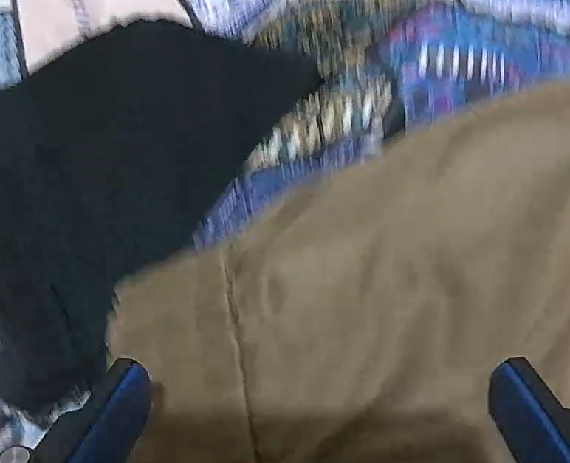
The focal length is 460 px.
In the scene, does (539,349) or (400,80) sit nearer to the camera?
(539,349)

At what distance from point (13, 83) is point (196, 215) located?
0.243 meters

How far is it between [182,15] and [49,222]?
237mm

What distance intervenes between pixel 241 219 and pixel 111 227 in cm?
9.8

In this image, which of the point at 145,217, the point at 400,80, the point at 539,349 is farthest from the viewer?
the point at 145,217

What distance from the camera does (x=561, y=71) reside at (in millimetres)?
252

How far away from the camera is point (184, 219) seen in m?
0.240

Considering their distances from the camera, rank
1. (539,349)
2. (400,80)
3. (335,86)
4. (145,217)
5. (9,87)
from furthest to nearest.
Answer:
1. (9,87)
2. (145,217)
3. (335,86)
4. (400,80)
5. (539,349)

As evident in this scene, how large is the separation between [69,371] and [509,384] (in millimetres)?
214

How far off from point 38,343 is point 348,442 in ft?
0.614

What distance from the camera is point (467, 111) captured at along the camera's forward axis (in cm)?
19.1

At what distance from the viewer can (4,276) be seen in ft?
0.800

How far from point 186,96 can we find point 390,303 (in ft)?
0.734

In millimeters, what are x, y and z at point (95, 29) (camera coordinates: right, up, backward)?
(-181, 189, -371)

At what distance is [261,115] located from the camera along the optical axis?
24.9cm

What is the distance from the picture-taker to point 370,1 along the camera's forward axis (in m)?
0.252

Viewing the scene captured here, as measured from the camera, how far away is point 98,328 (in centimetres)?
22.4

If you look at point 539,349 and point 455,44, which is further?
point 455,44

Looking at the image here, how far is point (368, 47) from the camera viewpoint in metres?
0.228

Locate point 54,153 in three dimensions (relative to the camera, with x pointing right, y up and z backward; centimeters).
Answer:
(-16.4, 5.5, -28.9)

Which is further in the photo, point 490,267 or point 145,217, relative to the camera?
point 145,217

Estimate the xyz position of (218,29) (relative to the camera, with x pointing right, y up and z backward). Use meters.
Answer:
(-0.061, 0.177, -0.369)

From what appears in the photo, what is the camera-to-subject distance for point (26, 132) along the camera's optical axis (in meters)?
0.298
